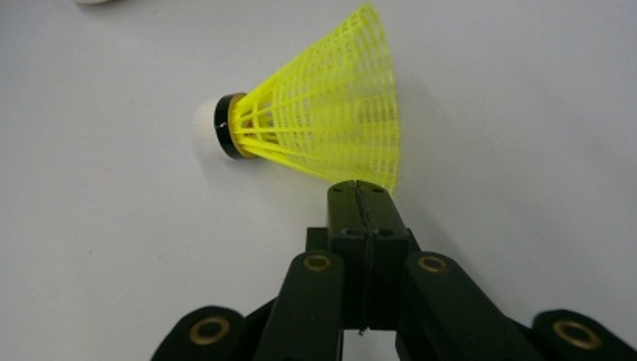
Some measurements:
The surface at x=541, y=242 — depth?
123 mm
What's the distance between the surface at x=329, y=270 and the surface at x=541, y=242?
97 mm
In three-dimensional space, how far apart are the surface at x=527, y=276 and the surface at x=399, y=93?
90 mm
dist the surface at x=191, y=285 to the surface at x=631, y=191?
173 mm
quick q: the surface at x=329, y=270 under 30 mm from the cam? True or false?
false
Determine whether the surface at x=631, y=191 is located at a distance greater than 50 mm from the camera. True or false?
true
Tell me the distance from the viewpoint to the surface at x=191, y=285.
135 mm
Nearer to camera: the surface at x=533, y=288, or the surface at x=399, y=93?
the surface at x=533, y=288
